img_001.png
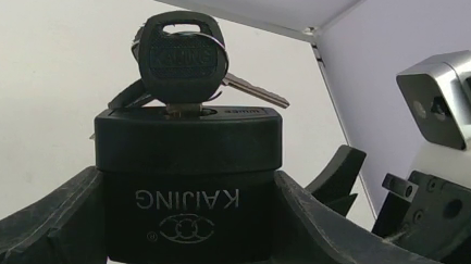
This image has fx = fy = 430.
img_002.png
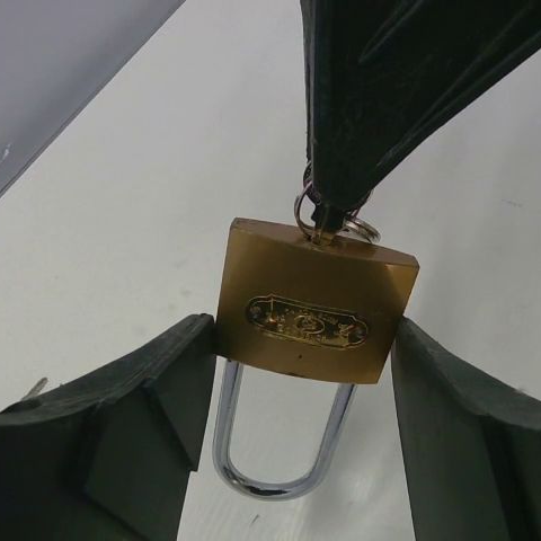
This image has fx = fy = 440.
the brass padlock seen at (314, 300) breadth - 54 millimetres
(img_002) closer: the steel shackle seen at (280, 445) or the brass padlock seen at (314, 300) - The brass padlock
